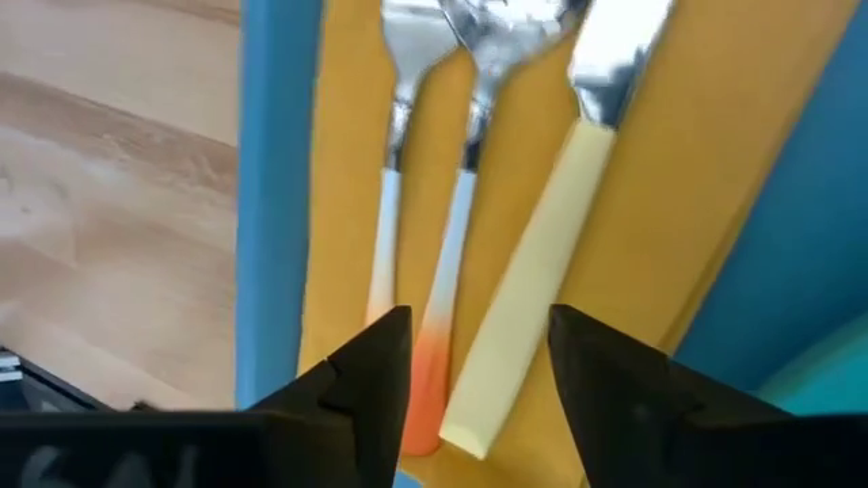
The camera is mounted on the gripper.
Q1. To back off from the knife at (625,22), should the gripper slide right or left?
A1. left

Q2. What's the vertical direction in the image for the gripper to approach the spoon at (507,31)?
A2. up

